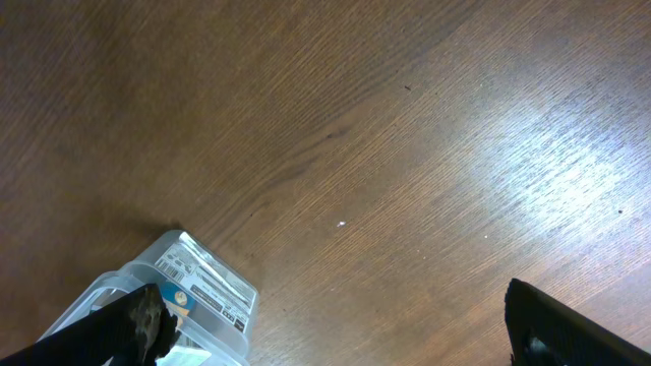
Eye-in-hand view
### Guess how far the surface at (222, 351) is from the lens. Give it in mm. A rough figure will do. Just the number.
241

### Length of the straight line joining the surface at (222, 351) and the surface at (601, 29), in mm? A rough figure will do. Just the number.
373

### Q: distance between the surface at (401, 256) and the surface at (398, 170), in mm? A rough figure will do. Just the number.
86

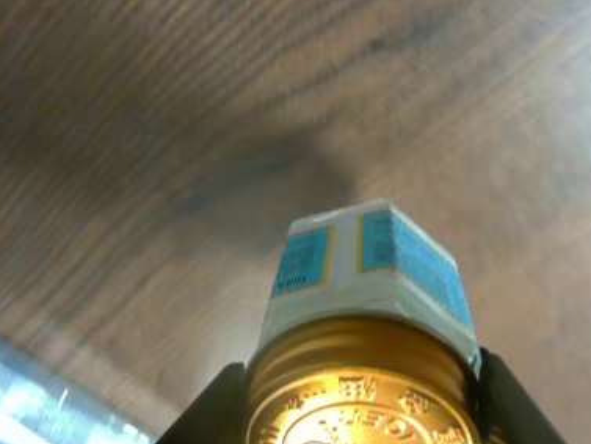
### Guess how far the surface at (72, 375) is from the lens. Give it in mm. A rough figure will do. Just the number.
193

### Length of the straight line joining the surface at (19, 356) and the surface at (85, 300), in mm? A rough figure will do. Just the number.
36

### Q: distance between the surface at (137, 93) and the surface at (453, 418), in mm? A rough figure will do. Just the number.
107

